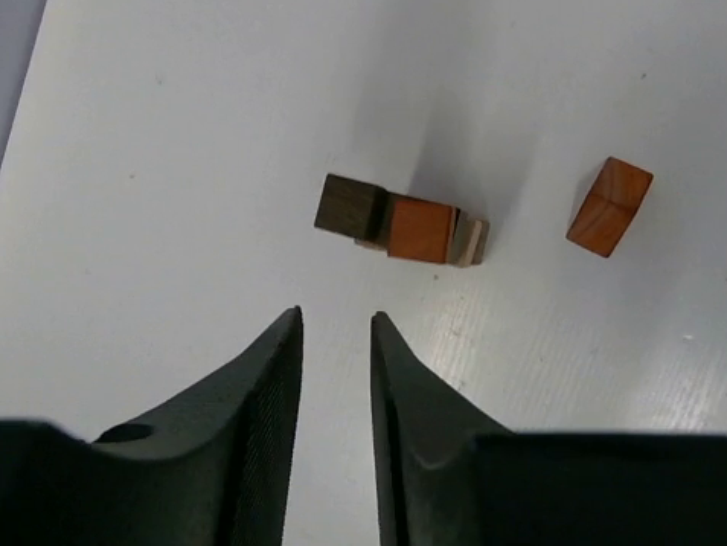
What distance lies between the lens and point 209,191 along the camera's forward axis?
1.548 feet

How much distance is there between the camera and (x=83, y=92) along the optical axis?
0.51 meters

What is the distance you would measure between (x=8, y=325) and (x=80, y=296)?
0.293 feet

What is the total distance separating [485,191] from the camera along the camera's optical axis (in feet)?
1.32

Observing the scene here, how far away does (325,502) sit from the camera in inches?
17.57

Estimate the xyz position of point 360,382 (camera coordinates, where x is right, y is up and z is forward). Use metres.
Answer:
(-0.002, -0.078, 0.435)

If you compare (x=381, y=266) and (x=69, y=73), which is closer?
(x=381, y=266)

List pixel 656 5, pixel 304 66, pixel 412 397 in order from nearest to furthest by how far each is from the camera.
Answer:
pixel 412 397, pixel 656 5, pixel 304 66

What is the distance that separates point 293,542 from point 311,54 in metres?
0.37

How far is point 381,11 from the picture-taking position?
0.42 m

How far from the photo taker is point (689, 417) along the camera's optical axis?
367 millimetres

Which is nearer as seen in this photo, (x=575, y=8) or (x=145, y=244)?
(x=575, y=8)

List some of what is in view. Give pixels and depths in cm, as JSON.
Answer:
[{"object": "tower", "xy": [398, 223], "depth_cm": 30.0}, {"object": "table", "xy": [543, 351], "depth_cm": 39.4}]

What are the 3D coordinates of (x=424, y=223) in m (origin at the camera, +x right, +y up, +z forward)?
(0.030, 0.025, 0.296)

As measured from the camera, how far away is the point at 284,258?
45.2 cm

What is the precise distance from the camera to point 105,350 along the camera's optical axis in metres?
0.51

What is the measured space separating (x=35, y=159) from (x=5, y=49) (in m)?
0.10

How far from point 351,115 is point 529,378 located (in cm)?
22.3
